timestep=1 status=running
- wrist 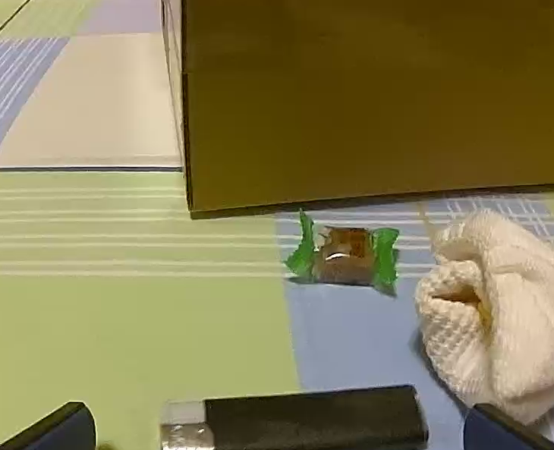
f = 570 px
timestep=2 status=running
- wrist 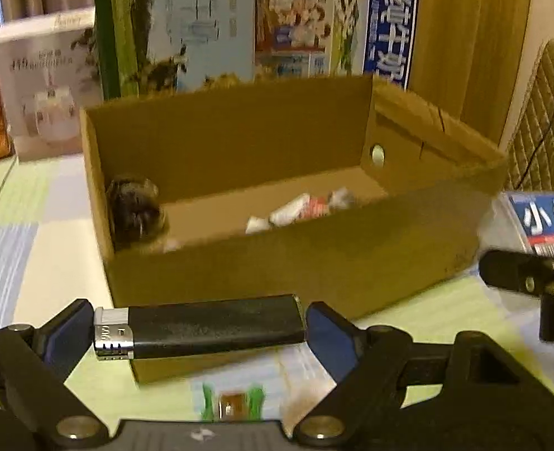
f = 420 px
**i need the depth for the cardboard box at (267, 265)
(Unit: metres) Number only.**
0.245

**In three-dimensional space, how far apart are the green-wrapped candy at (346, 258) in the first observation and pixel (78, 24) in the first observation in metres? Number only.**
0.326

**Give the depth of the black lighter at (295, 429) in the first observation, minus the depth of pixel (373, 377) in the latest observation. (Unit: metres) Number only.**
0.080

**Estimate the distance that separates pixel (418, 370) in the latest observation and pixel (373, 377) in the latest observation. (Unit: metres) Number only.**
0.018

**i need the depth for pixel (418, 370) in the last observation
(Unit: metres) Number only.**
0.092

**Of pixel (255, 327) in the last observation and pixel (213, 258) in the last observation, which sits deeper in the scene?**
pixel (213, 258) in the last observation

